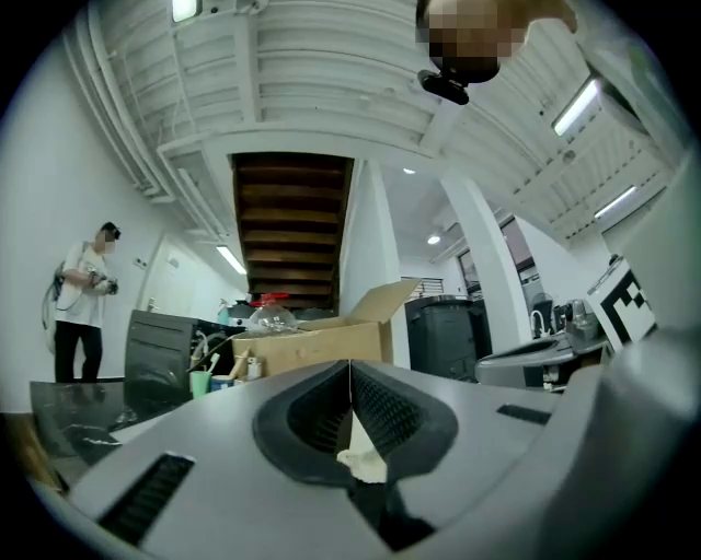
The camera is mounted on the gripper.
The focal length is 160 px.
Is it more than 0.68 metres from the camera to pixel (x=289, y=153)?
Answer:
yes
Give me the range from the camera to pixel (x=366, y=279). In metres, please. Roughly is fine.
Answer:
1.35 metres
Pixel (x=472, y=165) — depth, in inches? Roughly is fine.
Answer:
61 inches
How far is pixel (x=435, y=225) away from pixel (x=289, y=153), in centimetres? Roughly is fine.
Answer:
536 centimetres
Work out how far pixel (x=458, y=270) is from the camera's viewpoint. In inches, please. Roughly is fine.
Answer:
249 inches
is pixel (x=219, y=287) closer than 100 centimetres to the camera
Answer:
no
